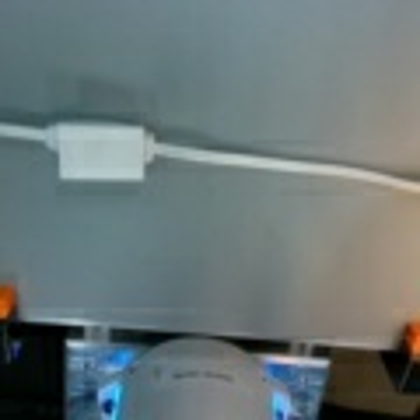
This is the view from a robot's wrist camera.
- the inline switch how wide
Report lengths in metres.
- 0.030 m
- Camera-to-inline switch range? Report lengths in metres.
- 0.282 m
